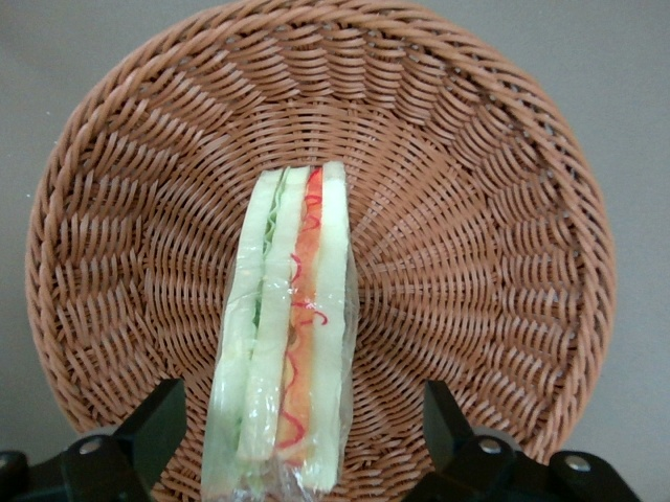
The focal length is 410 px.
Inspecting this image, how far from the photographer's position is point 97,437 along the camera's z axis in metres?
0.11

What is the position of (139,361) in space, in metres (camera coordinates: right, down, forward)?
(-0.121, 0.064, 0.246)

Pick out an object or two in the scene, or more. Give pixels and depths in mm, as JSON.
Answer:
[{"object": "sandwich", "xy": [288, 315], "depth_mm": 161}, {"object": "basket", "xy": [482, 231], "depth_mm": 233}]

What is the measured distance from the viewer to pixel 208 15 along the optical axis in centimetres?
18.2

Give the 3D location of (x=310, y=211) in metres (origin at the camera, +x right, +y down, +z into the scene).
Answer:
(-0.013, -0.021, 0.187)

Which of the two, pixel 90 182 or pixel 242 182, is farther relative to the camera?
pixel 242 182

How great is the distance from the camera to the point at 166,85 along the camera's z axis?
0.20 m

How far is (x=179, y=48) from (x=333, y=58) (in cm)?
7.2

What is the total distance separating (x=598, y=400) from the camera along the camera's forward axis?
0.862ft

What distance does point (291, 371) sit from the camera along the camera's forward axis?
0.15 m

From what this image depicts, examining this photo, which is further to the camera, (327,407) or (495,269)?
(495,269)

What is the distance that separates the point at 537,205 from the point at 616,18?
0.405 feet

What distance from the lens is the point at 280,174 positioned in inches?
8.12

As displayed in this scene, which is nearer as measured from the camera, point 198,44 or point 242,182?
point 198,44

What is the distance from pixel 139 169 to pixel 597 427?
32.5 centimetres

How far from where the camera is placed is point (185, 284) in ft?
0.81

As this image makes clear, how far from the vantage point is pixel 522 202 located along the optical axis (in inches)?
8.30

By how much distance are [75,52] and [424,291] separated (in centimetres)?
25.0
